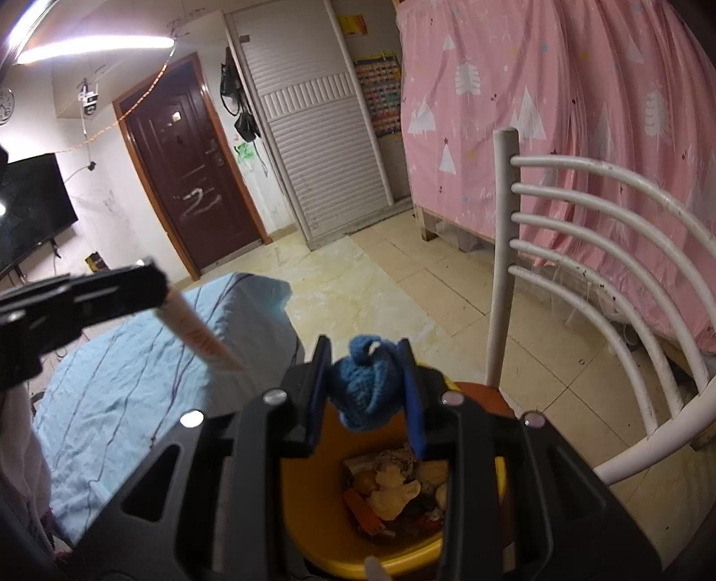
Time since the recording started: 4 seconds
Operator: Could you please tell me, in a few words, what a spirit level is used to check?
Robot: Whether a surface is level
Operator: If I'm looking through this camera, how far away is the brown door at pixel <188, 170>? Use feet. No need to be exact. Just the number.
Robot: 7
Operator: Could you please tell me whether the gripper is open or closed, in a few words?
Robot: Closed around something
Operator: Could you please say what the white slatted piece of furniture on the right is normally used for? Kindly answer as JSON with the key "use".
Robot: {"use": "sitting on"}
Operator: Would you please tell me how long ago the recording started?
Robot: The recording started 4 seconds ago.
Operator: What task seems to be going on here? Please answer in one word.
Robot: Disposal
